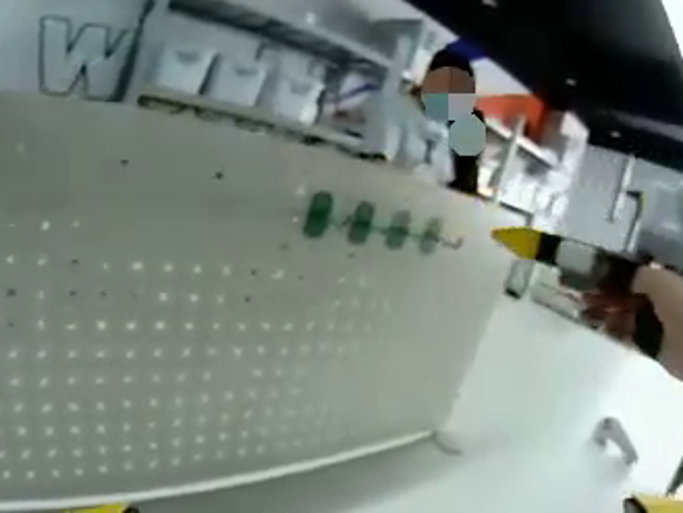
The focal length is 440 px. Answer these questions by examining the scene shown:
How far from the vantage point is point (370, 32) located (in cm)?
305.8

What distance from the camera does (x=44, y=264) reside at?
273 mm

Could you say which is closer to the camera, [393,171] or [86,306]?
[86,306]

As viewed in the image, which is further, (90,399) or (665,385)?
(665,385)

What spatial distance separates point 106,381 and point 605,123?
570.3 cm

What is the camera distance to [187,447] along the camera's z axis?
39.9 cm

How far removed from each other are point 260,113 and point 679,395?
2330 millimetres

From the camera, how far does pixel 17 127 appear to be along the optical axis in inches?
9.15

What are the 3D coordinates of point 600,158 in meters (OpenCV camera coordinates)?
(3.236, -1.320, 4.812)

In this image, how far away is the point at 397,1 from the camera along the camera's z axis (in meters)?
3.093

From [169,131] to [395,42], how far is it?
2877 millimetres

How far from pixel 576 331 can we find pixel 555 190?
341.6 centimetres

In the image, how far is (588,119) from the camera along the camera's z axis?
461.8cm

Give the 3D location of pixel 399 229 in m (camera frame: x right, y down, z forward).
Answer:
(0.061, -0.029, 0.465)

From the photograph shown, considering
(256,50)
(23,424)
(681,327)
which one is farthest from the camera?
(256,50)

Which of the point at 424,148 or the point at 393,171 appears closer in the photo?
the point at 393,171

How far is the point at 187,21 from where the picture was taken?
2.301 meters

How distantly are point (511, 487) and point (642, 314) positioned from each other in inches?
15.33

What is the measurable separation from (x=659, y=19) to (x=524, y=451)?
3273mm

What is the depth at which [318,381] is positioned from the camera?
0.475 m

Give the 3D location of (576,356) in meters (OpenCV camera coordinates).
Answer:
(0.802, 0.329, 1.333)

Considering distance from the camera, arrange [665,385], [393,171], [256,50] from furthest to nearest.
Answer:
[256,50]
[665,385]
[393,171]

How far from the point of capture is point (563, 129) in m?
4.479
